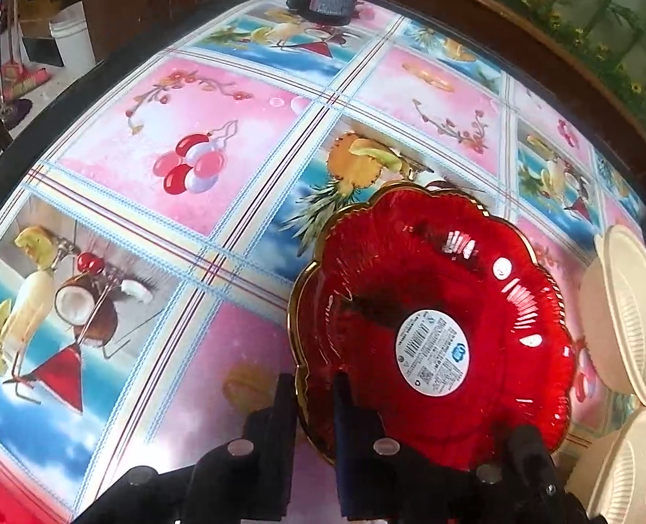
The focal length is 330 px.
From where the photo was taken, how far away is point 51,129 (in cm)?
16.0

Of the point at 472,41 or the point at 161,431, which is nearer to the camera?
the point at 161,431

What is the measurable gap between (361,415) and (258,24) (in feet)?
1.05

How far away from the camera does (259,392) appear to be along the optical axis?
0.13m

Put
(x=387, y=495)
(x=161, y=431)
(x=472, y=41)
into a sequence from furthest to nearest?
(x=472, y=41), (x=161, y=431), (x=387, y=495)

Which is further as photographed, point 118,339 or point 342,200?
point 342,200

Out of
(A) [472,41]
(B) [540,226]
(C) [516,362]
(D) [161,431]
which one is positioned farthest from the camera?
(A) [472,41]

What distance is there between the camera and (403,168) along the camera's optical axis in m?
0.20

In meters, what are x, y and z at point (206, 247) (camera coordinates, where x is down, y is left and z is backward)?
(-0.008, 0.054, -0.151)

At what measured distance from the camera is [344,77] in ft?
0.76

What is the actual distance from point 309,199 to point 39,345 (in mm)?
158

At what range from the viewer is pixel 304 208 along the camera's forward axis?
0.17 m

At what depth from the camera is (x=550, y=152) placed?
0.890 feet

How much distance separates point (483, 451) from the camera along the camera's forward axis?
4.96 inches

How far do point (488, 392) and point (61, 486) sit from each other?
8.32 inches

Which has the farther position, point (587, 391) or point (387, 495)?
point (587, 391)

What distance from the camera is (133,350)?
0.12m

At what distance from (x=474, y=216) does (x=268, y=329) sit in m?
0.11

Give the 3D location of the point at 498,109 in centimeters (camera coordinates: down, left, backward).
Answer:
(-15.6, -17.3, -27.5)

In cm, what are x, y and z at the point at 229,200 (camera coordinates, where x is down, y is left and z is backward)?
(-3.2, 4.7, -16.4)

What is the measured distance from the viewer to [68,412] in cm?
10.4

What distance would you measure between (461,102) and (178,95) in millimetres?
232

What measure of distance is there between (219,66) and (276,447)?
9.69 inches
